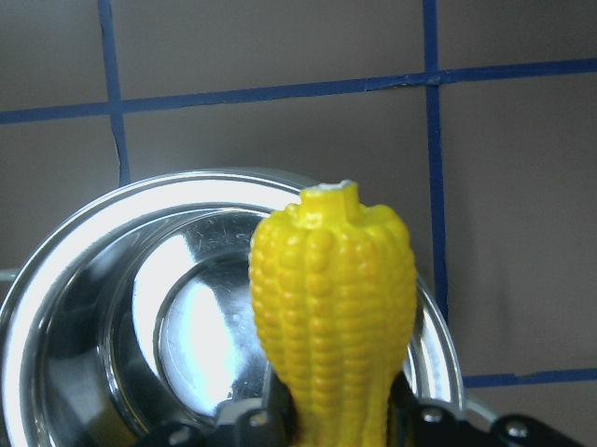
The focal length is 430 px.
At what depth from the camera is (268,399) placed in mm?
124

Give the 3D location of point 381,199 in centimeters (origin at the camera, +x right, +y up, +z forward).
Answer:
(6.3, 1.9, 33.0)

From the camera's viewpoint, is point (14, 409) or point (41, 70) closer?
point (14, 409)

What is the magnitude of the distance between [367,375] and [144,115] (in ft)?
0.923

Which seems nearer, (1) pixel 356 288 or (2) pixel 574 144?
(1) pixel 356 288

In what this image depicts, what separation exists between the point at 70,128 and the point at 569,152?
380 mm

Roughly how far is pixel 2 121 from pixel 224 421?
0.336 metres

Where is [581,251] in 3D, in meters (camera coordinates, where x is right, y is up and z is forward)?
(0.214, -0.020, 0.327)

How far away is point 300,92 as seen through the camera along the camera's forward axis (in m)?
0.325

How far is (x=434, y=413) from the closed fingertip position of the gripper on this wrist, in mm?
54

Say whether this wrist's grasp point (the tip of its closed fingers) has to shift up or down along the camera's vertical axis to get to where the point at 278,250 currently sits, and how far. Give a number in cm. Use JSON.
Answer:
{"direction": "up", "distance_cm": 5.1}

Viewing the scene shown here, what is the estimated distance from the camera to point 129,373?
29.5cm

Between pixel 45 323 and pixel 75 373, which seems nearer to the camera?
pixel 45 323

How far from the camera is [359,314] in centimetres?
11.4

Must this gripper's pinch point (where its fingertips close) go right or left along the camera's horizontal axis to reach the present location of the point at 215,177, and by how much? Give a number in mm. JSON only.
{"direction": "left", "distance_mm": 51}

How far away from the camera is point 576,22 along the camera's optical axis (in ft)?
1.025

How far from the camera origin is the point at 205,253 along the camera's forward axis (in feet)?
0.978

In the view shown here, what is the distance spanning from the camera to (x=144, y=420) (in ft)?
0.965

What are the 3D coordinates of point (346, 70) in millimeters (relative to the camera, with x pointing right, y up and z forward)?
(35, 116, 323)

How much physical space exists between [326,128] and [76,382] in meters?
0.236

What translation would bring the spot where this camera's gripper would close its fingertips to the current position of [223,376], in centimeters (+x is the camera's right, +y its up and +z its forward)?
(-6.7, -5.2, 15.2)

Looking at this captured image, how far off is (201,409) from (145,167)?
0.611ft

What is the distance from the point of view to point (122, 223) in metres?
0.211

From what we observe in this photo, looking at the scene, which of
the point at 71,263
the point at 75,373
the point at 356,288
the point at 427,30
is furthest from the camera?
the point at 427,30

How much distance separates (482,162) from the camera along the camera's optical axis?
1.065 feet

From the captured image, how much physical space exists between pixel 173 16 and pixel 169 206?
192 mm

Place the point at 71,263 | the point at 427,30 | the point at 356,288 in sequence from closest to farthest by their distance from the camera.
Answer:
the point at 356,288, the point at 71,263, the point at 427,30
